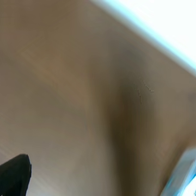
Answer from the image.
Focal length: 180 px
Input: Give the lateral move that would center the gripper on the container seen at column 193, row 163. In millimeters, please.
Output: right 157 mm
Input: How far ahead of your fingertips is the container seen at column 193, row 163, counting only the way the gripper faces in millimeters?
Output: around 208 mm
